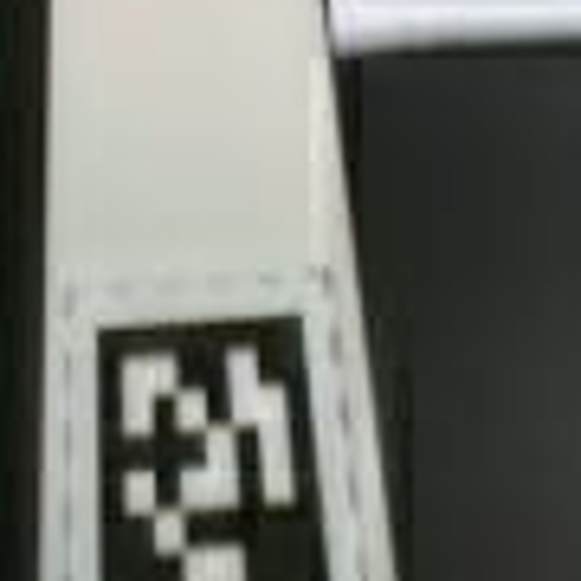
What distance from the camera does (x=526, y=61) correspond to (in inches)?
9.22

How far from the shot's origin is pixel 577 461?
0.218m

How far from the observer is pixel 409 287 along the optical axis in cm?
22.0

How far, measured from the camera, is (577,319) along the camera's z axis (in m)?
0.224

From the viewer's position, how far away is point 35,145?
0.699ft

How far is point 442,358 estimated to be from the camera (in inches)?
8.56

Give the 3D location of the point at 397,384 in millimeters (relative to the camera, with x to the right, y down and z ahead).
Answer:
(22, 11, 215)

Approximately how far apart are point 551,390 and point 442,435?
0.079 feet

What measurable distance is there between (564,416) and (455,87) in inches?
1.81

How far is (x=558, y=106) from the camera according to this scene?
233 millimetres

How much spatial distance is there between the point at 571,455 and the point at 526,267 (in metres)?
0.024

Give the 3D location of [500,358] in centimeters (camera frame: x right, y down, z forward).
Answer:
(4.3, 0.8, 21.9)

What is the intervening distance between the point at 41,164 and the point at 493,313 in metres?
0.097

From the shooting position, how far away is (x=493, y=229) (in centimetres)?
22.5

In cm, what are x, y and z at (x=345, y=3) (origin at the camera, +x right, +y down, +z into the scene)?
(1.2, -3.5, 23.0)

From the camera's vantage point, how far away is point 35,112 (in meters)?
0.214
